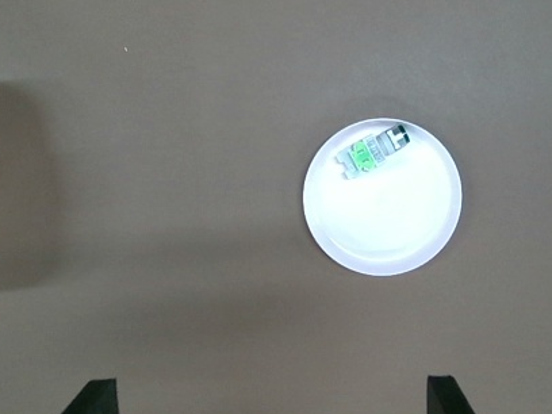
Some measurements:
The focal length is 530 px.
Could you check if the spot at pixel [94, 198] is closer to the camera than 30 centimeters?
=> no
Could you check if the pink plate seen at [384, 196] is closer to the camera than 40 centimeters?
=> no
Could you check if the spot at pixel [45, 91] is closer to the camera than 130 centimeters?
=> yes
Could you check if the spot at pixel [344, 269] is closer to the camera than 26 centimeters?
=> no
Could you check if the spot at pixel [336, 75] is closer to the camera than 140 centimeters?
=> yes
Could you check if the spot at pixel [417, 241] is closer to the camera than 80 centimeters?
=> yes
